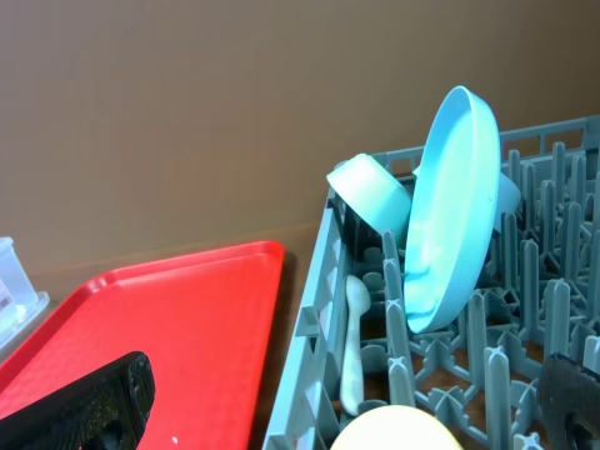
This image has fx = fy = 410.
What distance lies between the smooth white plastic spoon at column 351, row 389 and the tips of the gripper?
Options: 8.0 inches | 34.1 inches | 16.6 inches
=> 8.0 inches
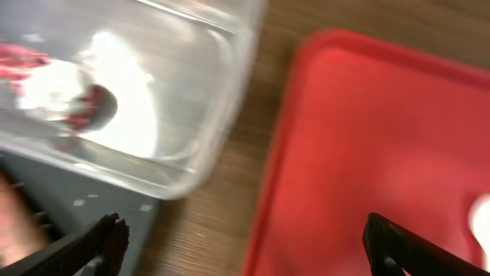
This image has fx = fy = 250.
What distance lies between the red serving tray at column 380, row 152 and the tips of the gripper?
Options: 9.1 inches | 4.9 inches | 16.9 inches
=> 9.1 inches
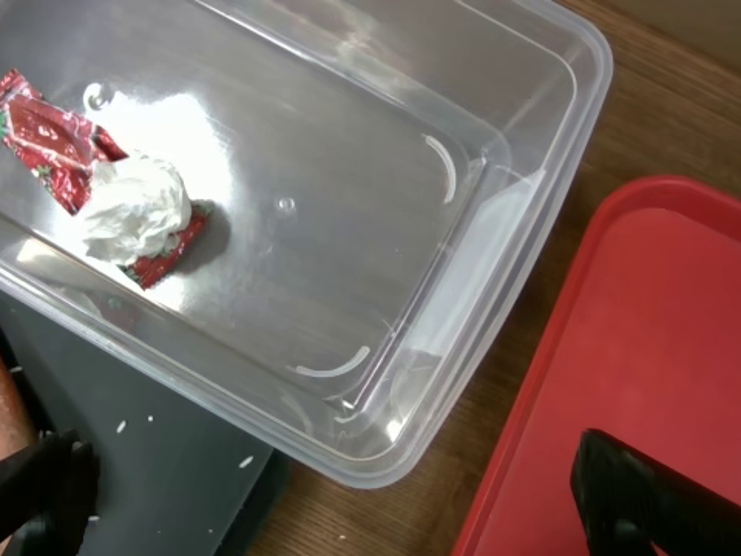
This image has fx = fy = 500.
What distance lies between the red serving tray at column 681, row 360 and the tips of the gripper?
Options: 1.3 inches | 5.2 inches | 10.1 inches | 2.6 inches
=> 10.1 inches
